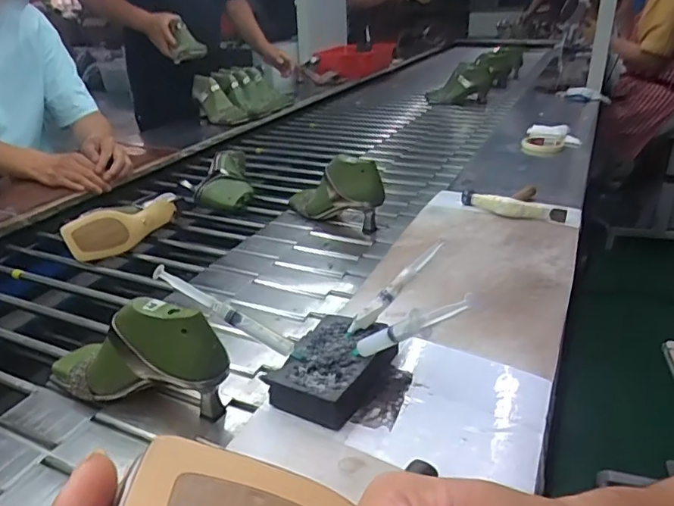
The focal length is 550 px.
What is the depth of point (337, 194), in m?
1.00
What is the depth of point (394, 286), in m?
0.57
